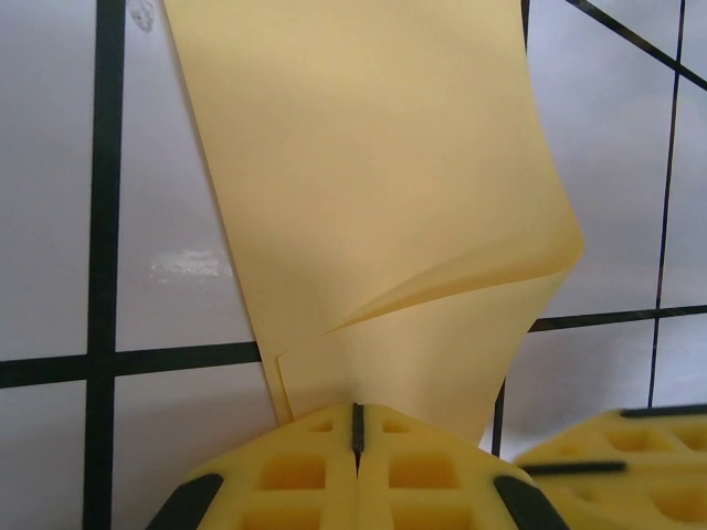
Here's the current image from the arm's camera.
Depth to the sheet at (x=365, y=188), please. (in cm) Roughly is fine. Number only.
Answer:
9
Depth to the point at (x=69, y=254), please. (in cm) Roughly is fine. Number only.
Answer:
7
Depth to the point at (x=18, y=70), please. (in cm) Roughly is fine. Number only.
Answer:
6
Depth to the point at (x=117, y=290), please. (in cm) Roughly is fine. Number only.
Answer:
7
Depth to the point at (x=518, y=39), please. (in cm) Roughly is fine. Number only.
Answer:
12
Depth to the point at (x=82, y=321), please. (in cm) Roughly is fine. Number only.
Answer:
7
